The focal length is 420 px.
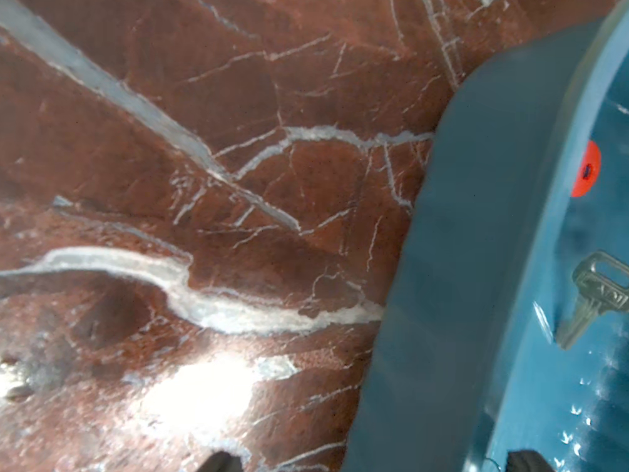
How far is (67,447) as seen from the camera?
12.0 cm

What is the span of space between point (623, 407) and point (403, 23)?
0.199 metres

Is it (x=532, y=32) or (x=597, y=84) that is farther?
(x=532, y=32)

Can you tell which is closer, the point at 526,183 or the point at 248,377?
the point at 526,183

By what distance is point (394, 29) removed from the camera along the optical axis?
12.6 cm

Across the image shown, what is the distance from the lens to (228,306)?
0.126 m

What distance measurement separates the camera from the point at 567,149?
7.3 centimetres

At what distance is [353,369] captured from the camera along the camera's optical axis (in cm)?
14.6

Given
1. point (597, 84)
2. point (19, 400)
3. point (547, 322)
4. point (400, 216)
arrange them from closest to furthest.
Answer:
point (597, 84) < point (19, 400) < point (400, 216) < point (547, 322)

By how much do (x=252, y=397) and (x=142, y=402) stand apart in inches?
1.19

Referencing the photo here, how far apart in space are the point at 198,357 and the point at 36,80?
0.074m

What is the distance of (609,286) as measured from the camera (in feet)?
0.517

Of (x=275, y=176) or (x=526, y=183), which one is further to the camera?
(x=275, y=176)

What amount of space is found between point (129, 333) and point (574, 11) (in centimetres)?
18.3

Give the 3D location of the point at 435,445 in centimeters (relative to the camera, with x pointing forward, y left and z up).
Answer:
(9.2, -2.8, -4.4)

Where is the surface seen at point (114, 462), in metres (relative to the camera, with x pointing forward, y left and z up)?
(0.124, 0.053, -0.058)

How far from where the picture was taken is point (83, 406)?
119mm

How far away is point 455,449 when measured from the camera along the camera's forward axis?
8.4 cm

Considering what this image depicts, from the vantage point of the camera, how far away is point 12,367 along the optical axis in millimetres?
111

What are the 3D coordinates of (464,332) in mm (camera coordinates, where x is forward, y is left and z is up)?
(91, -34, -20)

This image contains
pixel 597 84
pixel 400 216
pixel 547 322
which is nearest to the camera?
pixel 597 84

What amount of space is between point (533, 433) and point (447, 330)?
0.130 m

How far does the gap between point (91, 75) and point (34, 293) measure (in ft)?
0.163
